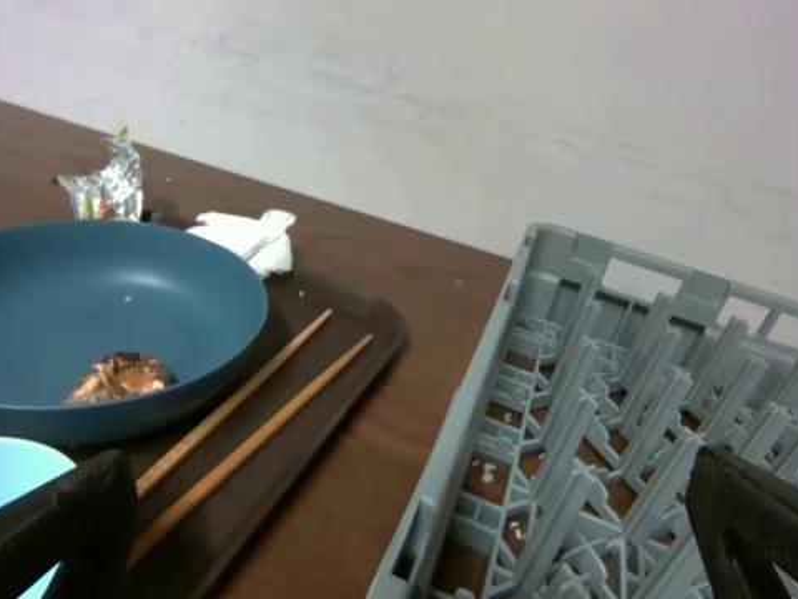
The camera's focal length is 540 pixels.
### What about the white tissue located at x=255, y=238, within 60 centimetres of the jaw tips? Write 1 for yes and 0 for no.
1

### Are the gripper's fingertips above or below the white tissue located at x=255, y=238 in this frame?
below

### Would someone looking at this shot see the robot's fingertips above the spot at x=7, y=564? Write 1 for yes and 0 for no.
1

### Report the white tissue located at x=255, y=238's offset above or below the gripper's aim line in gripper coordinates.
down 7.7 centimetres

